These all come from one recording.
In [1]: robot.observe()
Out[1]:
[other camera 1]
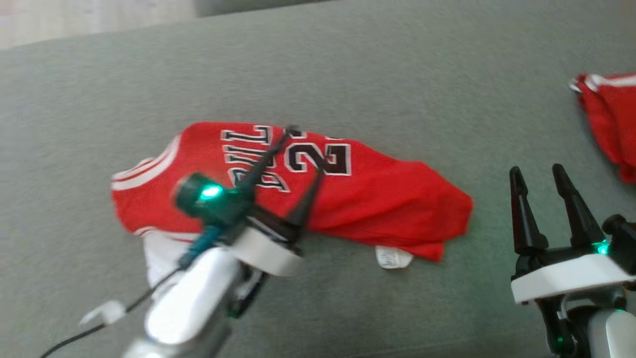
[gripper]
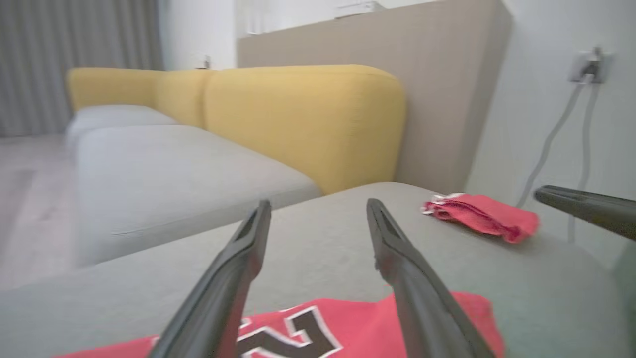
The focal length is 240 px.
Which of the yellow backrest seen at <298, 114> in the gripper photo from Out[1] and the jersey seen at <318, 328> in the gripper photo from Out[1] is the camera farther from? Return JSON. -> {"result": "yellow backrest"}
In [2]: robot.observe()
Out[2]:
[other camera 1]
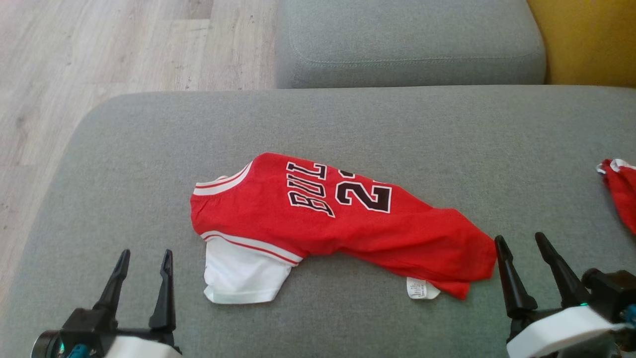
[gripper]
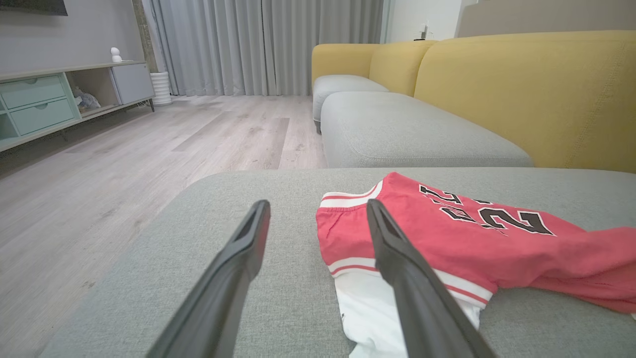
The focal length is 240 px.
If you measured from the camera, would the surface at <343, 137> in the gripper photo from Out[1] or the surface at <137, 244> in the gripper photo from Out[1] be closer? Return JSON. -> {"result": "surface at <137, 244> in the gripper photo from Out[1]"}
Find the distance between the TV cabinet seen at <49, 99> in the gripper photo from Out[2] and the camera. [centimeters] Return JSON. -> {"result_cm": 143.8}
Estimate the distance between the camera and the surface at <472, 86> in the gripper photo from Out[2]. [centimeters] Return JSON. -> {"result_cm": 103.8}
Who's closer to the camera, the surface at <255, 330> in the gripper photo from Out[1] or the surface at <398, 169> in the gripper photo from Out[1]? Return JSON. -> {"result": "surface at <255, 330> in the gripper photo from Out[1]"}
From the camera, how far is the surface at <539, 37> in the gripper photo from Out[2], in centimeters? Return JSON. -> {"result_cm": 75.7}
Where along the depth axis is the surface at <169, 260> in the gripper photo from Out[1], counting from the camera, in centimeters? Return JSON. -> {"result_cm": 29.6}
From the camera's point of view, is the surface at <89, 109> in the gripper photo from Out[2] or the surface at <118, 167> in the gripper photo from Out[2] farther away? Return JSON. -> {"result": "surface at <89, 109> in the gripper photo from Out[2]"}
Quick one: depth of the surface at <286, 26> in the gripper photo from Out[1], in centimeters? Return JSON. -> {"result_cm": 161.8}
